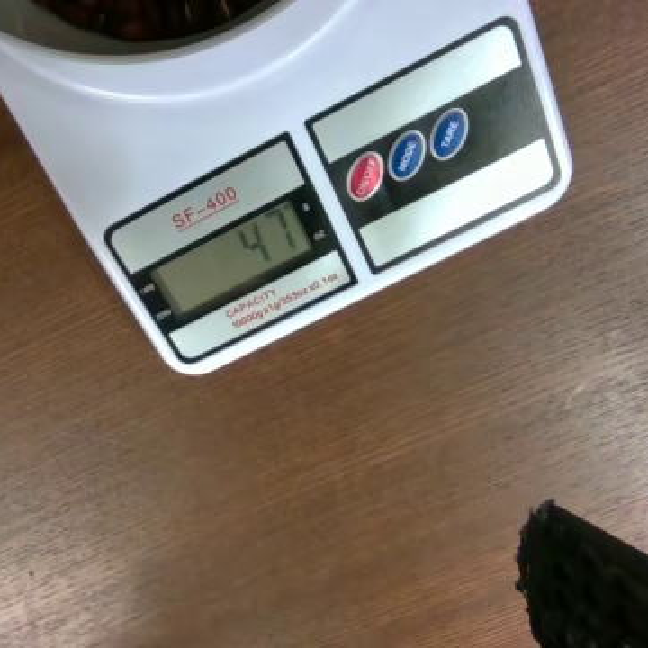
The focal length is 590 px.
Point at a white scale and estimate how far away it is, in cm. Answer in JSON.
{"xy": [283, 155], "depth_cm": 18.4}
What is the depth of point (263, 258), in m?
0.196
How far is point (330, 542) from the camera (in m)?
0.247
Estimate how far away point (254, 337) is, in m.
0.207
